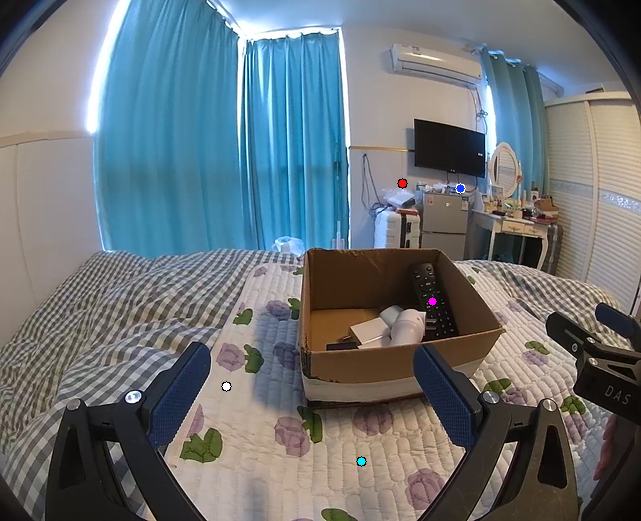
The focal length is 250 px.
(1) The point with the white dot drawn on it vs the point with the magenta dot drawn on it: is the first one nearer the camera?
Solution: Yes
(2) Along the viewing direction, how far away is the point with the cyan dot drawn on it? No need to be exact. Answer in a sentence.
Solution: As far as I can tell, the point with the cyan dot drawn on it is 19 centimetres from the camera.
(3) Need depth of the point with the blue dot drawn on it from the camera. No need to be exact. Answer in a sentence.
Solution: Seen from the camera, the point with the blue dot drawn on it lies at a depth of 185 centimetres.
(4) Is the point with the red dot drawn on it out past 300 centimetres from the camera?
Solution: No
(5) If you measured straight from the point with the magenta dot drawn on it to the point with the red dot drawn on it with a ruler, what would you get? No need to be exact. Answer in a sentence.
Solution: Measured point to point, the point with the magenta dot drawn on it and the point with the red dot drawn on it are 190 centimetres apart.
